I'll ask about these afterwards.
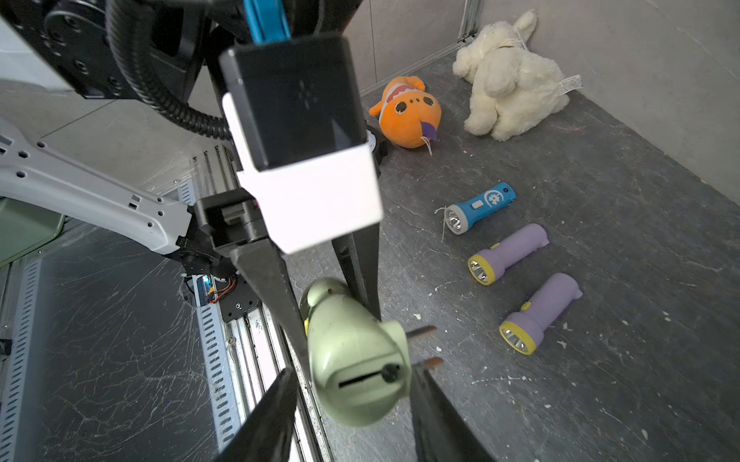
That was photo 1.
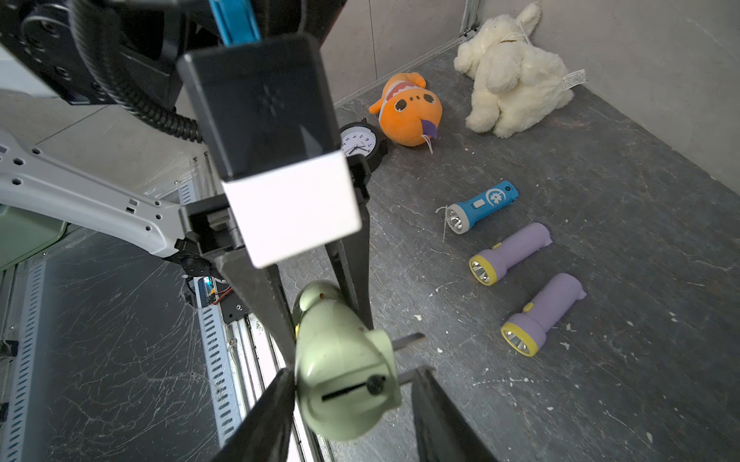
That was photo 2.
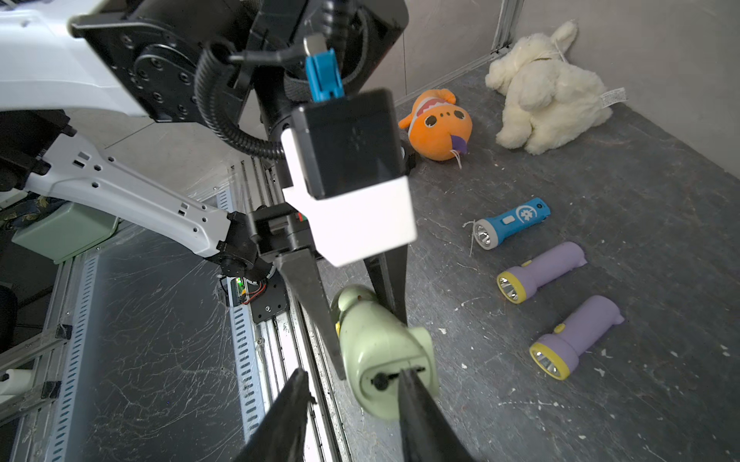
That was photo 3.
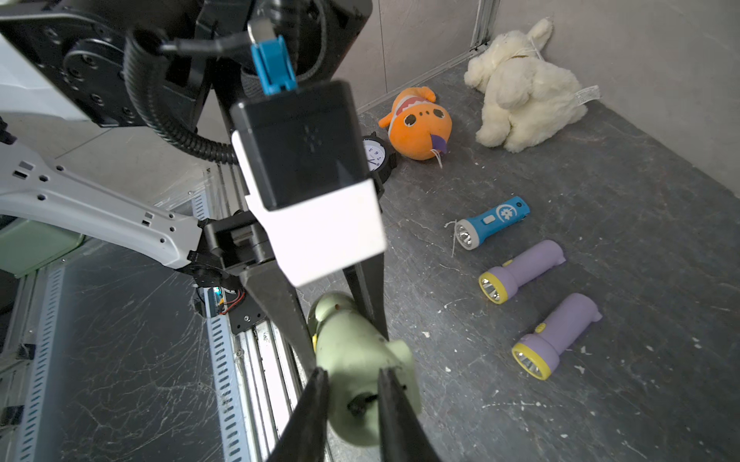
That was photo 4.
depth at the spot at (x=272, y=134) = 63 mm
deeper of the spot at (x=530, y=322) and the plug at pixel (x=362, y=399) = The spot at (x=530, y=322)
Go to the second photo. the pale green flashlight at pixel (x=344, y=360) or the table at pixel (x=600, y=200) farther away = The table
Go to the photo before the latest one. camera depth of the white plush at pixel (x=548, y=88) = 424 mm
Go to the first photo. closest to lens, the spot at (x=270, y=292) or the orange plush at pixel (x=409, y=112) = The spot at (x=270, y=292)
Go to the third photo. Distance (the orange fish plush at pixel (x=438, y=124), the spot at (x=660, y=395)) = 459 mm
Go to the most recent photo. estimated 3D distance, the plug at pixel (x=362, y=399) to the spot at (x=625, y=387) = 424 mm
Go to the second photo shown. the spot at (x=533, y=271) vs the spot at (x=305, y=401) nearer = The spot at (x=305, y=401)
